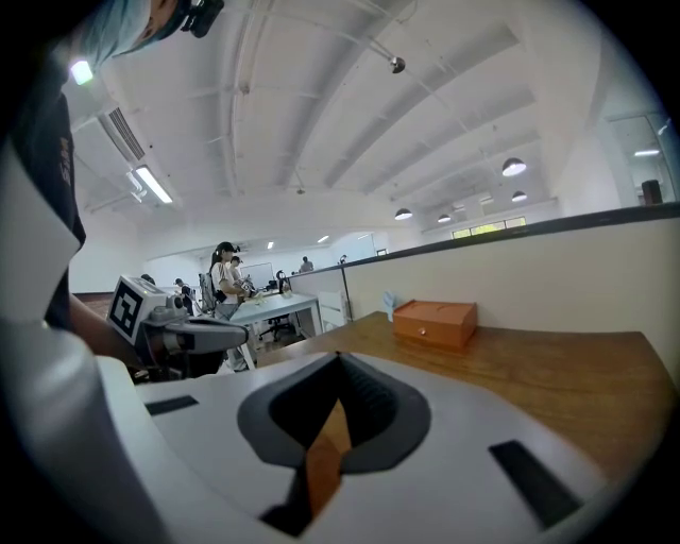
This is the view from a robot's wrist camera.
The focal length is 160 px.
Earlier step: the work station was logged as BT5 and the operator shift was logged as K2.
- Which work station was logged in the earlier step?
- BT5
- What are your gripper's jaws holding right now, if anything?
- Nothing that can be seen.
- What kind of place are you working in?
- You are in a large, white-walled indoor workspace with people and desks in the background.
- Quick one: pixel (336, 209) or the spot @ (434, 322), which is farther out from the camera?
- Pixel (336, 209) is deeper.
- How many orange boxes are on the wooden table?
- There is one orange box on the wooden table.
